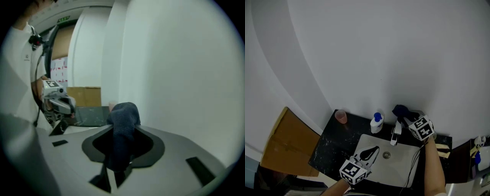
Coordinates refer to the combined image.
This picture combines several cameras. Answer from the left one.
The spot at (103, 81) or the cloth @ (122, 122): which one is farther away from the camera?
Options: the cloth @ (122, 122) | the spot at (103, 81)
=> the spot at (103, 81)
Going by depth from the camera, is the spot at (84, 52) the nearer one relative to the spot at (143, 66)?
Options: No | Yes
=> No
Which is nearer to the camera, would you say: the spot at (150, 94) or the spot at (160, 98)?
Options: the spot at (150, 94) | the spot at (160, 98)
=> the spot at (160, 98)
